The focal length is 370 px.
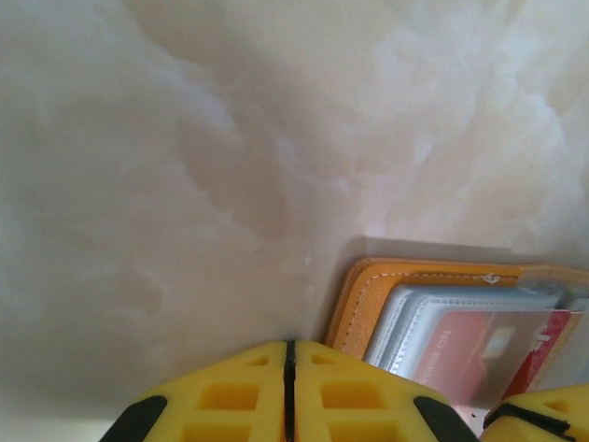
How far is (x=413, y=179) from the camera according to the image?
0.086m

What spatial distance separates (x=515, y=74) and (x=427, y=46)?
2.7 cm

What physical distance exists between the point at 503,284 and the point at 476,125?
0.162 ft

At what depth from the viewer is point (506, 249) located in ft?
0.362

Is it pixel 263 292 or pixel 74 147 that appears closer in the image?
pixel 74 147

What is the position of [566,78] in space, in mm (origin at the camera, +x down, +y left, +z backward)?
(-35, -68, -92)

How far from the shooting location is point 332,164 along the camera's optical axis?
0.249 feet

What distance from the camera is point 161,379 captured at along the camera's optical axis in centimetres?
8.0

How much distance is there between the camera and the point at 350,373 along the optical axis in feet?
0.237

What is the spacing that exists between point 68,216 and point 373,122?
0.195ft

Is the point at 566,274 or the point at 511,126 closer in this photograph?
the point at 511,126

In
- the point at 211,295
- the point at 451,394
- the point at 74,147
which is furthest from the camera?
the point at 451,394

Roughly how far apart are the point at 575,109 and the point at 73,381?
0.448ft

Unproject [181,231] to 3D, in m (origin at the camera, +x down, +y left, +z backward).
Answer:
(0.002, 0.021, -0.069)

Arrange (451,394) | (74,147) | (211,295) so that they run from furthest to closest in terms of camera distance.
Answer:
1. (451,394)
2. (211,295)
3. (74,147)

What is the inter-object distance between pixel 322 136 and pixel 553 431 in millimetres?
102

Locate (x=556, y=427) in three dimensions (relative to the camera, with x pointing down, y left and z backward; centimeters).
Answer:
(5.6, -7.1, -9.9)

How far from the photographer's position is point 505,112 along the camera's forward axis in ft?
0.291

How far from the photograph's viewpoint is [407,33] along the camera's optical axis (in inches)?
2.79

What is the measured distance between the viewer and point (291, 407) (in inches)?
3.12

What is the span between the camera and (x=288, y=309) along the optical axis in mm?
86

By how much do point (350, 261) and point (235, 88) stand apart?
4.7 centimetres
